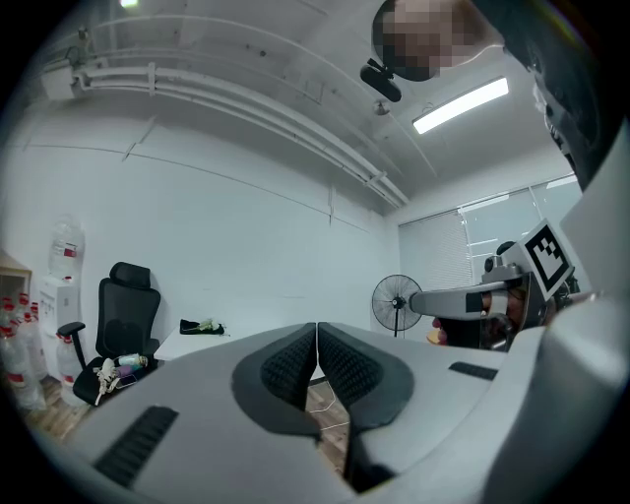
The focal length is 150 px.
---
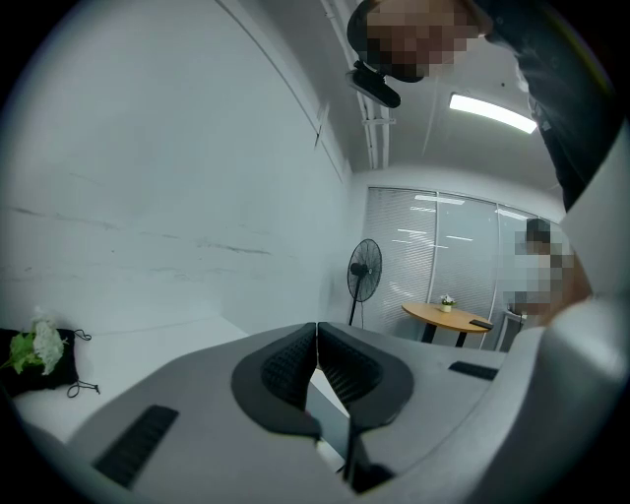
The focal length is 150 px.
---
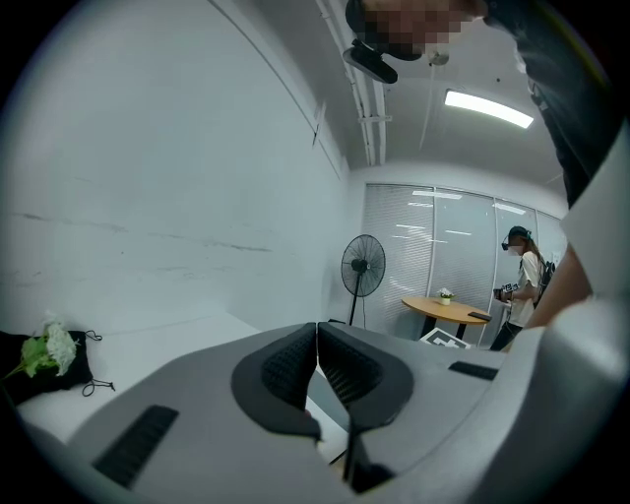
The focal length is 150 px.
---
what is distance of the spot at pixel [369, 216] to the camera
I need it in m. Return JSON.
{"result_m": 2.32}
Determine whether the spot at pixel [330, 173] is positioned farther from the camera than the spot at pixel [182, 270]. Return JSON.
{"result": true}
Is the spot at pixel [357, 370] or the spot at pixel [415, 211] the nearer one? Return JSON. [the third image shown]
{"result": "spot at pixel [357, 370]"}
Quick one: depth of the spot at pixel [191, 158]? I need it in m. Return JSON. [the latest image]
{"result_m": 0.38}
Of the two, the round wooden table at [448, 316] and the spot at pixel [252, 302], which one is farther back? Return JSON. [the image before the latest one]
{"result": "round wooden table at [448, 316]"}
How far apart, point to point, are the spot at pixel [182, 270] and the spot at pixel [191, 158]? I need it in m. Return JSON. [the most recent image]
{"result_m": 0.39}
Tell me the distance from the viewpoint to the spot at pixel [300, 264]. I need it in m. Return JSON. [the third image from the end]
{"result_m": 1.64}
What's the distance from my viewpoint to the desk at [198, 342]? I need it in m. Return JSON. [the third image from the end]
{"result_m": 0.69}
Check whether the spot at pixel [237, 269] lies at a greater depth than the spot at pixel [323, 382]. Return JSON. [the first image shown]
{"result": false}
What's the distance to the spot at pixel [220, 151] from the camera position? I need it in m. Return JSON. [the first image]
{"result_m": 1.27}
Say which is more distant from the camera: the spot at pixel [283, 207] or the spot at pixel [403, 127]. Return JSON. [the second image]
{"result": "spot at pixel [403, 127]"}
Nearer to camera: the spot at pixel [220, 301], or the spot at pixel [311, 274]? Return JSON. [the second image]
{"result": "spot at pixel [220, 301]"}
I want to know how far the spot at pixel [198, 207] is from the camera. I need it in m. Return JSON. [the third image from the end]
{"result_m": 1.12}
